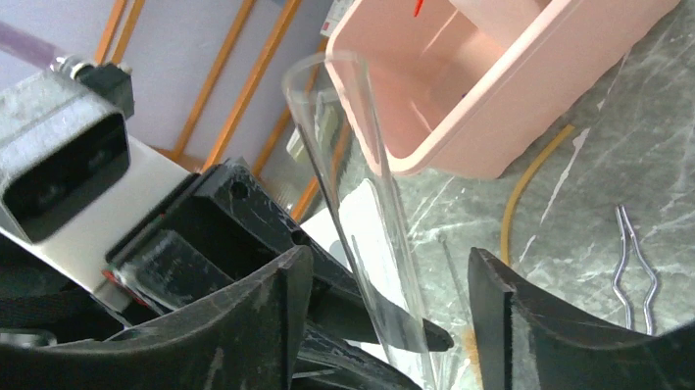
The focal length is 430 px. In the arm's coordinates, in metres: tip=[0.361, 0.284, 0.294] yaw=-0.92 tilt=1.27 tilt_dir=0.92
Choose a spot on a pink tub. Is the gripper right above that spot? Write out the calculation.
Pink tub: pixel (472, 98)
Going straight down, the gripper lands at: (618, 301)
Gap right in the picture ~ -0.042 m
Gap up in the picture ~ 0.139 m
Picture right, in the arm's axes = (cos(yaw), sin(yaw)) = (cos(-0.92), sin(-0.92)) = (0.606, -0.796)
Picture up, in the arm's axes = (-sin(yaw), cos(yaw)) = (0.796, 0.606)
Move = gap right * picture right + gap up * picture up = -0.042 * (0.606, -0.796) + 0.139 * (0.796, 0.606) = (0.085, 0.118) m
Target = tip + move = (0.361, 0.284) + (0.085, 0.118) = (0.446, 0.402) m
Length of the move = sqrt(0.085**2 + 0.118**2) = 0.145 m
Lined up (within 0.02 m)? 0.145 >= 0.02, so no
